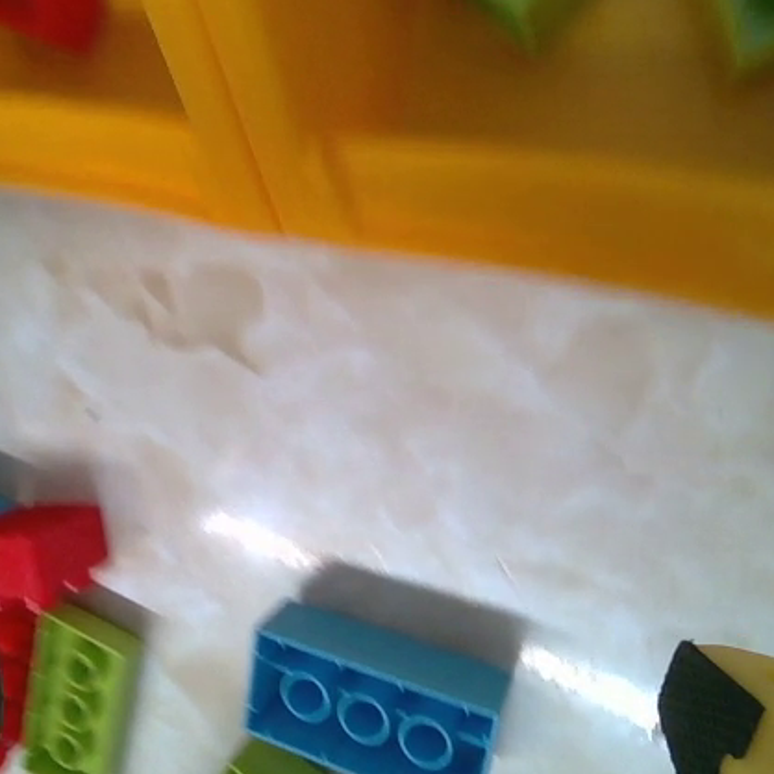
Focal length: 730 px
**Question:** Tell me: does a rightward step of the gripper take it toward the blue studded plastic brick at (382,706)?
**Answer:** yes

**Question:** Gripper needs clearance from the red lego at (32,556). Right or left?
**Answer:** right

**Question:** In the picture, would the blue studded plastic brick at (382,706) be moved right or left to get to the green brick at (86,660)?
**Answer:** left

